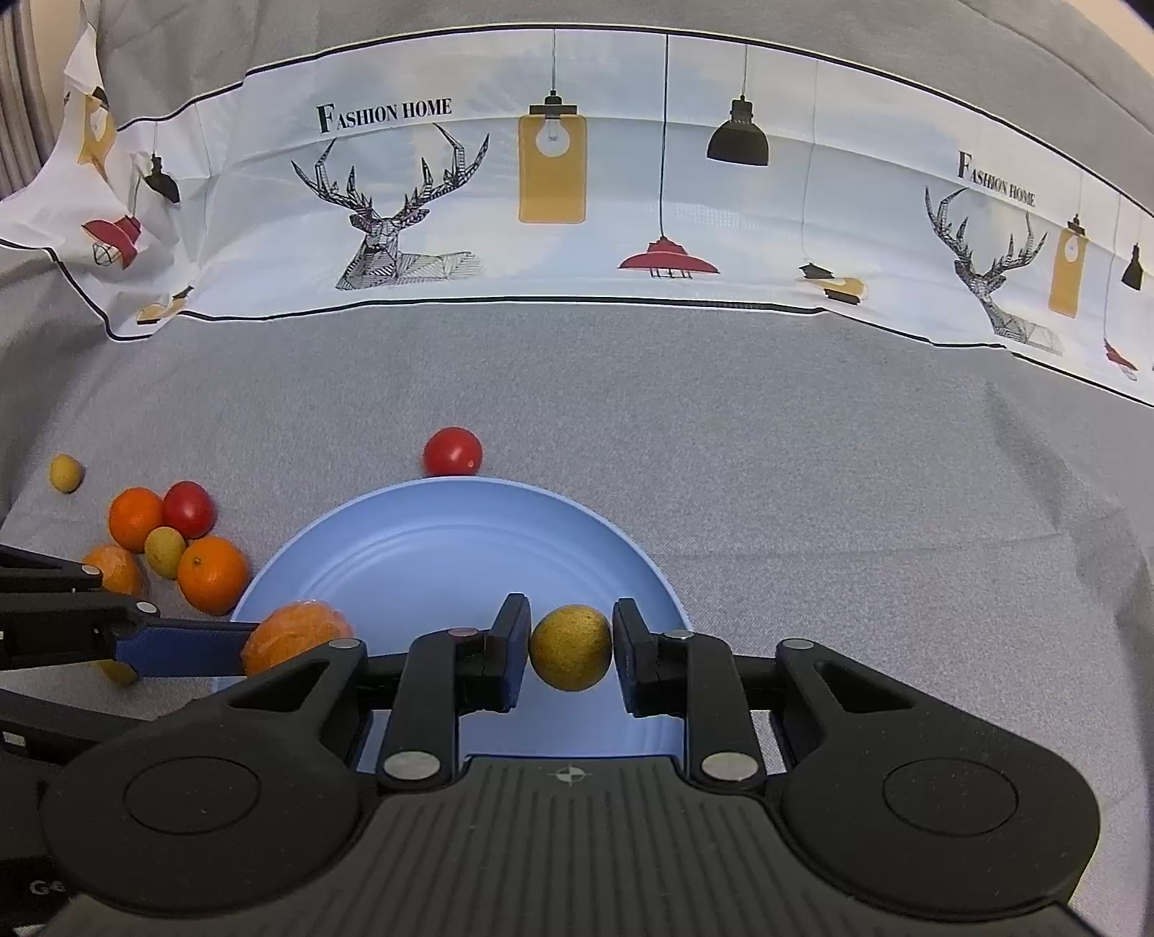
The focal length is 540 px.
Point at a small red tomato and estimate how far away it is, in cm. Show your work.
Position in the image: (451, 450)
Edge pixels: (423, 451), (482, 451)
Span in the image = 482 - 423 = 59 px
True span ≈ 3.1 cm
Depth = focal length * true span / span in the image = 540 * 3.1 / 59 = 28.4 cm
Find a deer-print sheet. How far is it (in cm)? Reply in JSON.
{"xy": [559, 167], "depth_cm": 43.7}
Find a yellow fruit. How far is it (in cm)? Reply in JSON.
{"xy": [570, 646], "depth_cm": 12.9}
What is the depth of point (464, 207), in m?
0.456
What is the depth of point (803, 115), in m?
0.382
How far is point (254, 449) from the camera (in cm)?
29.6
